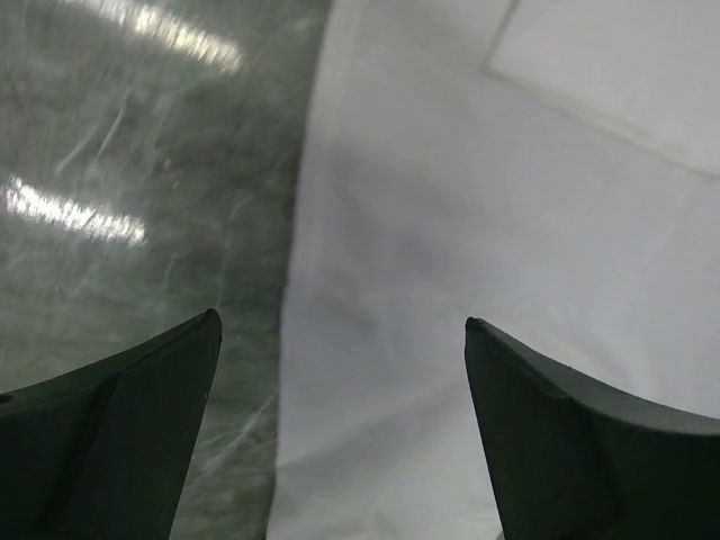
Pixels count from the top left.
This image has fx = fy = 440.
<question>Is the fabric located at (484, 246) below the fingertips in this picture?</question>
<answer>no</answer>
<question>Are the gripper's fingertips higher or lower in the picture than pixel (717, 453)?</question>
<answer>higher</answer>
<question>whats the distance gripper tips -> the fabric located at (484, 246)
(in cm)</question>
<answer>around 11.5 centimetres</answer>
